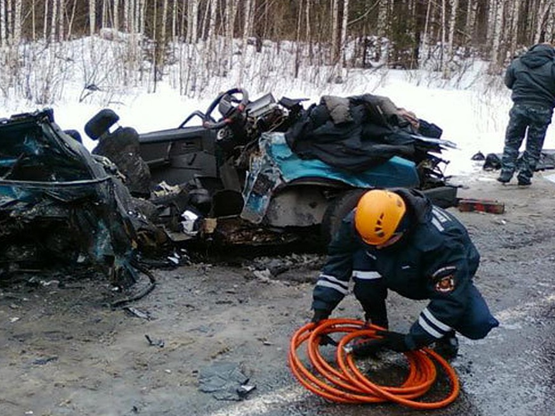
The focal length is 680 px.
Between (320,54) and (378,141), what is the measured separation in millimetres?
14662

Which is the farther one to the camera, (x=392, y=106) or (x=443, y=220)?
(x=392, y=106)

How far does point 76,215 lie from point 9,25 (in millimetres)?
12202

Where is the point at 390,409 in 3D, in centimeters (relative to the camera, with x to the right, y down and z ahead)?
(56, 100, 338)

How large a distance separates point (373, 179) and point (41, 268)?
2777mm

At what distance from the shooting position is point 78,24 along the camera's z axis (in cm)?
2739

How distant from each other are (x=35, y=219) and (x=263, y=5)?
68.8ft

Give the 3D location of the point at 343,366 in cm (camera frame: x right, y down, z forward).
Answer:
(34, 81, 349)

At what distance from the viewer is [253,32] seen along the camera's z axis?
79.7 ft

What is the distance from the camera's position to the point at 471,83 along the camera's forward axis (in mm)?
20291

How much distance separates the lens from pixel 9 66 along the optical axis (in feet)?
41.0

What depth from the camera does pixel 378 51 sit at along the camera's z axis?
2341 cm

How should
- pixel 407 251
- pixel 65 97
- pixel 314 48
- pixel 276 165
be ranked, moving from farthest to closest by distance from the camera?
pixel 314 48 > pixel 65 97 > pixel 276 165 > pixel 407 251

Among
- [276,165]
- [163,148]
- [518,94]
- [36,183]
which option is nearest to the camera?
[36,183]

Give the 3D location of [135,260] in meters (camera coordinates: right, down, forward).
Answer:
(-1.06, 0.39, 5.00)

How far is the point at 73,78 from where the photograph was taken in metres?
14.3

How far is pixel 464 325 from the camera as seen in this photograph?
3.64m

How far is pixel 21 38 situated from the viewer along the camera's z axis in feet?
62.9

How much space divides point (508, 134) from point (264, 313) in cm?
614

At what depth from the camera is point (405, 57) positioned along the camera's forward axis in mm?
23067

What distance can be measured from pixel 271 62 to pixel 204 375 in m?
14.1

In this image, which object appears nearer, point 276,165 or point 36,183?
point 36,183

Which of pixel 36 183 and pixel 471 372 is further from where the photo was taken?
pixel 36 183
